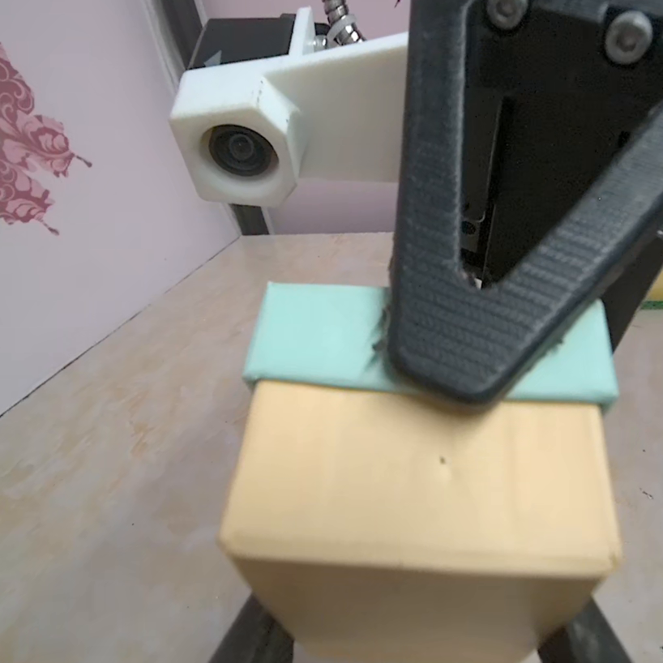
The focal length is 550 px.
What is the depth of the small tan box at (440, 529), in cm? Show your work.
Real size ≈ 4.7 cm
Edges: (225, 514), (619, 543)
Size in the image = √((619 − 225)² + (543 − 514)²) = 395 px
Distance from the camera = focal length × real size ÷ size in the image = 550 × 4.7 ÷ 395 = 6.5 cm
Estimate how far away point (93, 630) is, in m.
0.308
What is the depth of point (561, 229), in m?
0.079
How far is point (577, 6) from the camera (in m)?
0.088
